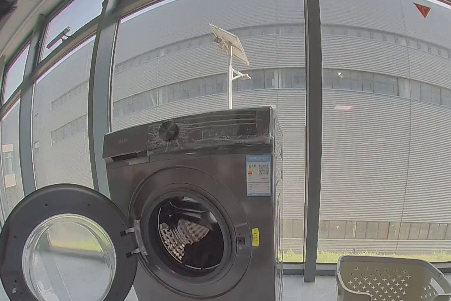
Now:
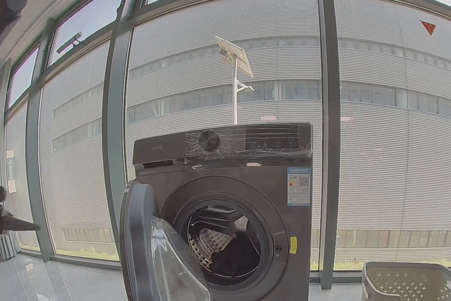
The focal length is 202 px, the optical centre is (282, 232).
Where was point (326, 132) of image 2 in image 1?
[308, 120]
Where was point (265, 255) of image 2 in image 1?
[228, 247]
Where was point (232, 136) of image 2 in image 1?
[191, 125]
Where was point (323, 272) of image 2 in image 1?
[306, 264]
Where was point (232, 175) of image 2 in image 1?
[192, 165]
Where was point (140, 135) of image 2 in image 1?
[125, 127]
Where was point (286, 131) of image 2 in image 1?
[245, 117]
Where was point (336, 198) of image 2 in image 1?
[318, 187]
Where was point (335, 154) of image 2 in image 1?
[317, 141]
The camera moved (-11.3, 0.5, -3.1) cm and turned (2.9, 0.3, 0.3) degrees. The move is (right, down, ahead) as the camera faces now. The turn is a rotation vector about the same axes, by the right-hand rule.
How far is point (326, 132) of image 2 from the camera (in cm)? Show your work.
In image 1: (308, 120)
Lens distortion: too large to triangulate
Depth by eye: about 100.3 cm
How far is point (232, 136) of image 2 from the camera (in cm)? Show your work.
In image 1: (191, 125)
Lens distortion: too large to triangulate
Depth by eye: about 52.5 cm
